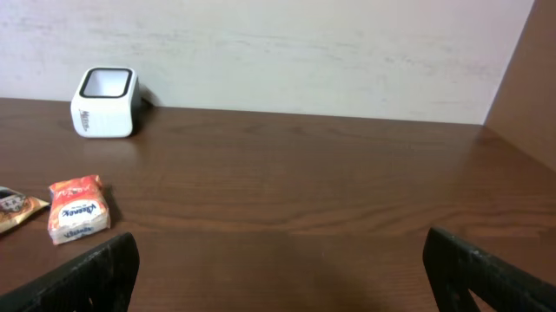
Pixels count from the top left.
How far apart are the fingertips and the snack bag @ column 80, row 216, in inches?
Approx. 10.6 inches
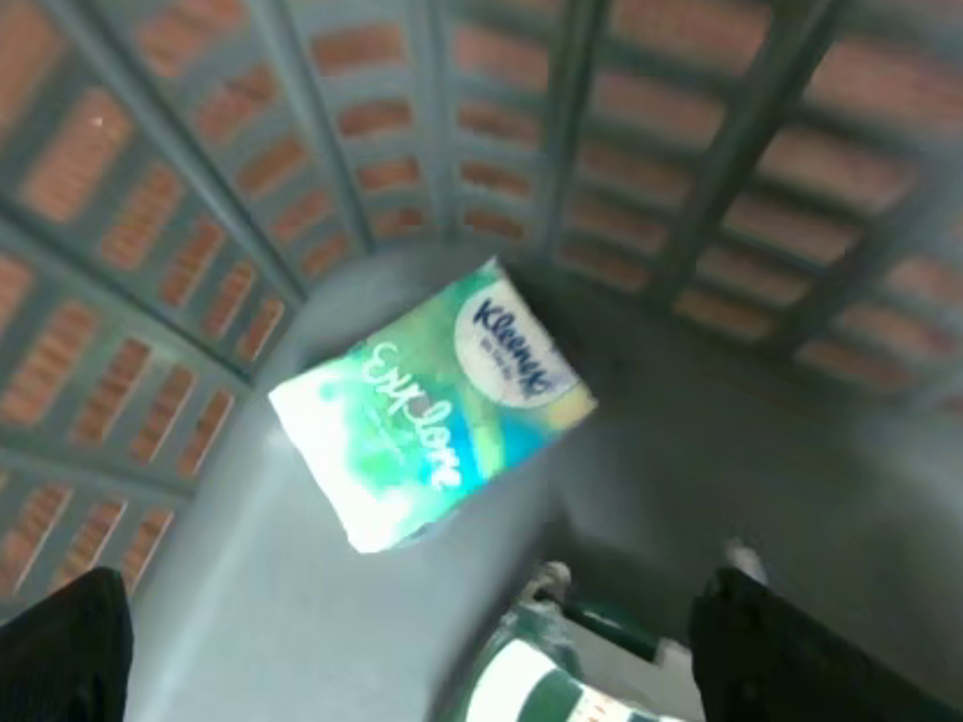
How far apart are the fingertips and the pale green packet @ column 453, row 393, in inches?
Approx. 4.0 inches
